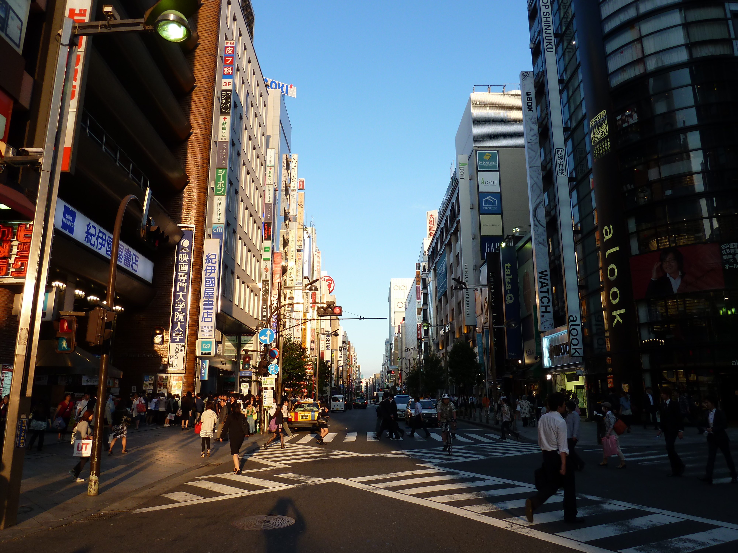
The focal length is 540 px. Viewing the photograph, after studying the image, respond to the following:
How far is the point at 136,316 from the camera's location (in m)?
32.2

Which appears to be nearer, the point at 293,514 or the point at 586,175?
the point at 293,514

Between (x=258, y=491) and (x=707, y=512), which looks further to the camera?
(x=258, y=491)

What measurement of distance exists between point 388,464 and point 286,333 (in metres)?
56.1

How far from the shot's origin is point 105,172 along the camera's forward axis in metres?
22.9

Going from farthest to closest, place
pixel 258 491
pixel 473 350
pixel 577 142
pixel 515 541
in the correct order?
pixel 473 350, pixel 577 142, pixel 258 491, pixel 515 541

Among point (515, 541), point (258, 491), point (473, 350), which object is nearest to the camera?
point (515, 541)

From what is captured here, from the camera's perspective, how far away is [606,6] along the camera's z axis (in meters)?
35.4

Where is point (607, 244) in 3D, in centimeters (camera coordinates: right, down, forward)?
(1483, -200, 3331)

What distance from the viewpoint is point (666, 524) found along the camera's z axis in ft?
25.6

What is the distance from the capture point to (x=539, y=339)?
155 ft

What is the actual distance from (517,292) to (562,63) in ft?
75.7

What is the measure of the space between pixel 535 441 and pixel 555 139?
985 inches

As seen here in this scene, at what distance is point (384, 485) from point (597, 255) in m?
29.4

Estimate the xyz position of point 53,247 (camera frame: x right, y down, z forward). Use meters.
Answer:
(-11.90, -1.09, 20.20)

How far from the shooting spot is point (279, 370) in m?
27.4

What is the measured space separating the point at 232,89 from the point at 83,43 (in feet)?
71.4

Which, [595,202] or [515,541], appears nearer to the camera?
[515,541]

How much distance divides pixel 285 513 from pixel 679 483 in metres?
8.34

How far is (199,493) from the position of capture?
10984 millimetres

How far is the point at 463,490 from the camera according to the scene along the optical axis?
34.8 ft

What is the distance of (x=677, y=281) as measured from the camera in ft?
98.3

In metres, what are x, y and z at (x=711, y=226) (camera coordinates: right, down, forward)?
(18.97, -2.79, 29.62)
